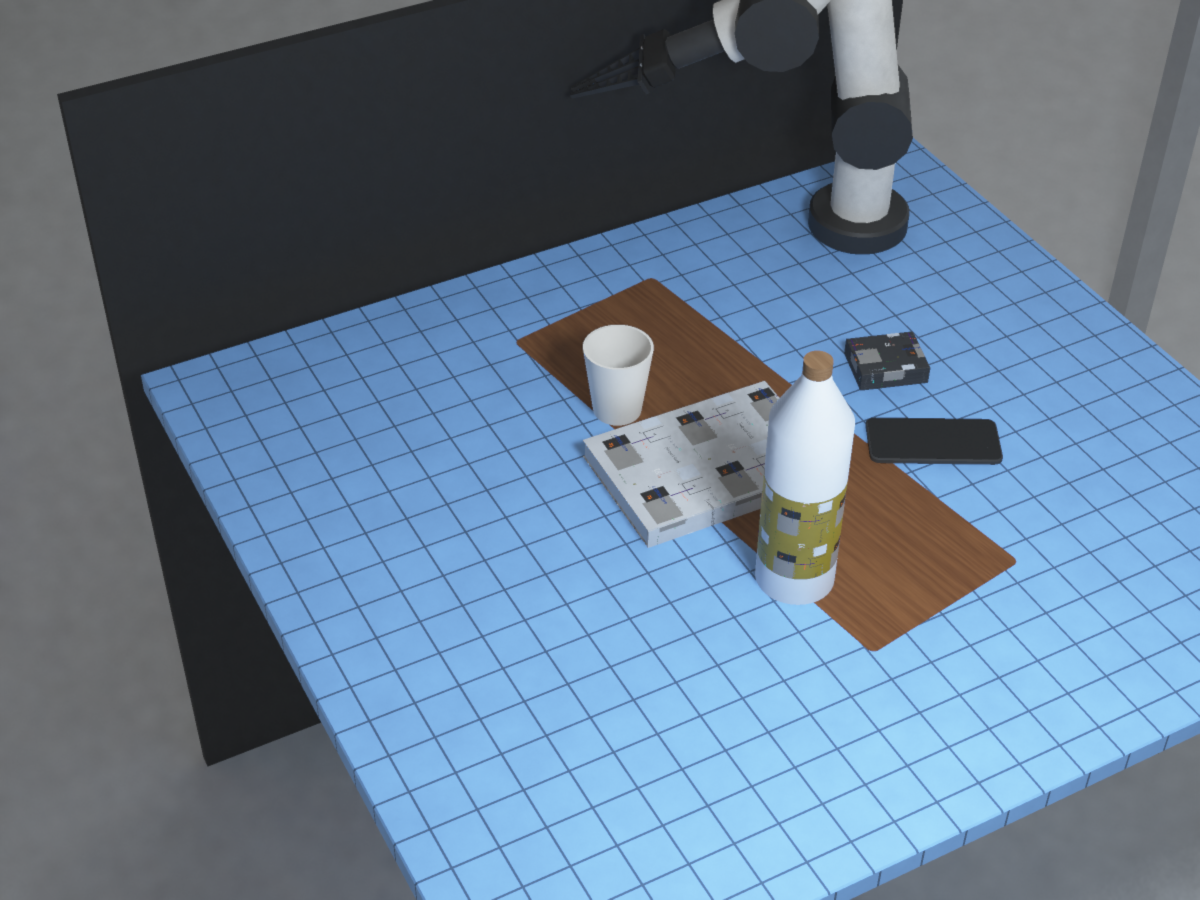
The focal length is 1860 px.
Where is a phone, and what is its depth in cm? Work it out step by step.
Pixel: (933, 441)
Endpoints: (867, 440), (999, 441)
Apparent span = √((999 − 867)² + (441 − 440)²) = 132 px
Real span ≈ 15.7 cm
Depth = focal length × real span / apparent span = 1860 × 15.7 / 132 = 221.2 cm
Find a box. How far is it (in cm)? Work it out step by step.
Pixel: (887, 360)
Endpoints: (849, 365), (924, 356)
Apparent span = √((924 − 849)² + (365 − 356)²) = 76 px
Real span ≈ 9.5 cm
Depth = focal length × real span / apparent span = 1860 × 9.5 / 76 = 232.5 cm
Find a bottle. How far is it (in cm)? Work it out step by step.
Pixel: (804, 486)
Endpoints: (764, 473), (847, 481)
Apparent span = √((847 − 764)² + (481 − 473)²) = 83 px
Real span ≈ 8.6 cm
Depth = focal length × real span / apparent span = 1860 × 8.6 / 83 = 192.7 cm
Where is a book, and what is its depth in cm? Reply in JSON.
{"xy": [687, 464], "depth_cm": 216.0}
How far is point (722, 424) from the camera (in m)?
2.21
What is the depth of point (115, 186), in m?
2.22
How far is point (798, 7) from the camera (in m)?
2.26
